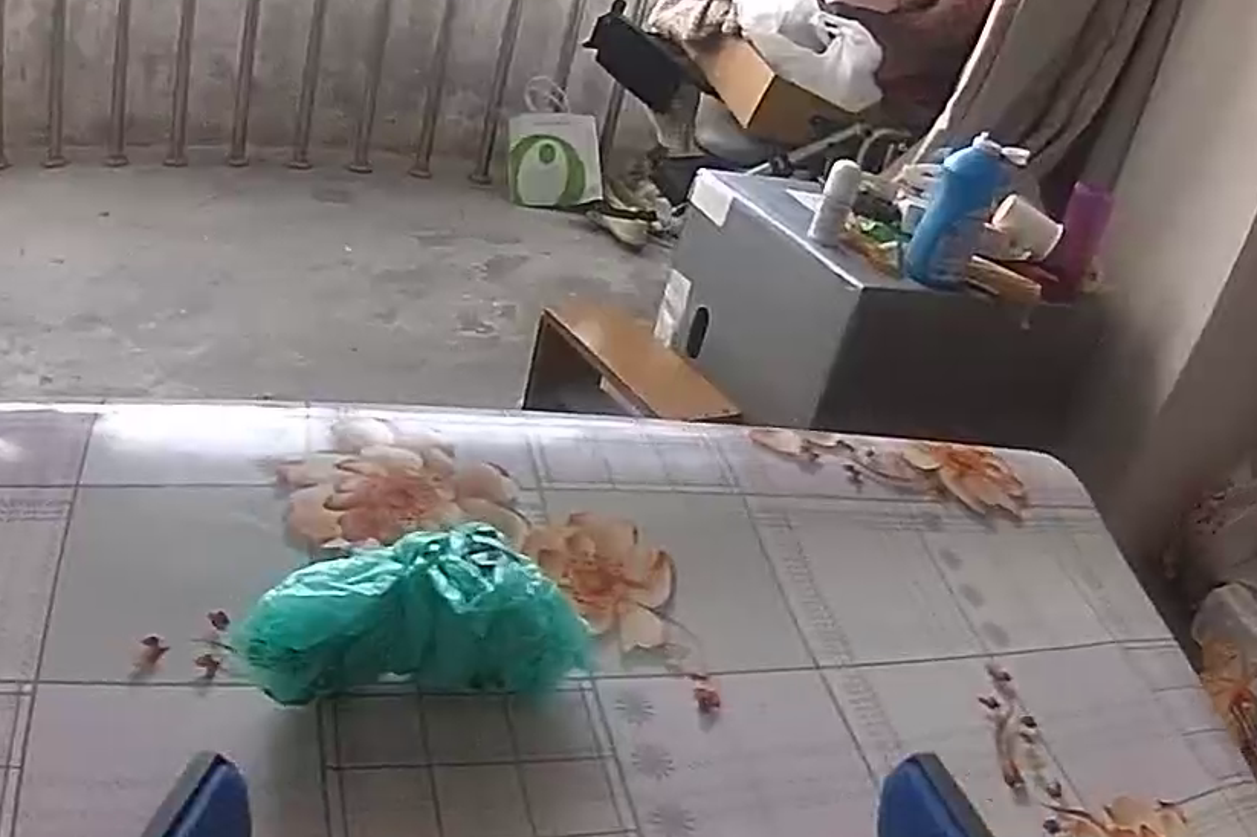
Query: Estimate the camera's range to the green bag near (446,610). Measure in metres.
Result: 0.293 m
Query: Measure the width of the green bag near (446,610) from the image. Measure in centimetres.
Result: 4.7 cm
